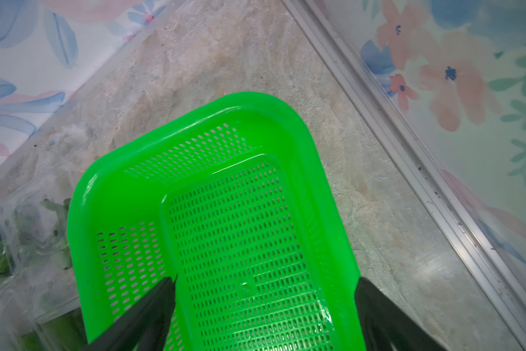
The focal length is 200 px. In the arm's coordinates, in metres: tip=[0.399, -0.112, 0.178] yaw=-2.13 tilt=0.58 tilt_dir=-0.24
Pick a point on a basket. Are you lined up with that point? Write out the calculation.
Basket: pixel (207, 204)
Going straight down, the gripper lands at: (296, 229)
Gap right in the image ≈ -0.124 m
Gap up in the image ≈ 0.027 m
Image right, in the arm's axes = (cos(yaw), sin(yaw)) = (cos(-2.13), sin(-2.13)) = (-0.531, -0.848)
Image up, in the arm's axes = (-sin(yaw), cos(yaw)) = (0.848, -0.531)
Move = gap right * image right + gap up * image up = -0.124 * (-0.531, -0.848) + 0.027 * (0.848, -0.531) = (0.089, 0.091) m
New position = tip + move = (0.399, -0.112) + (0.089, 0.091) = (0.488, -0.021) m
Length of the move = sqrt(0.089^2 + 0.091^2) = 0.127 m
Lined up (within 0.02 m)? 0.127 >= 0.02, so no
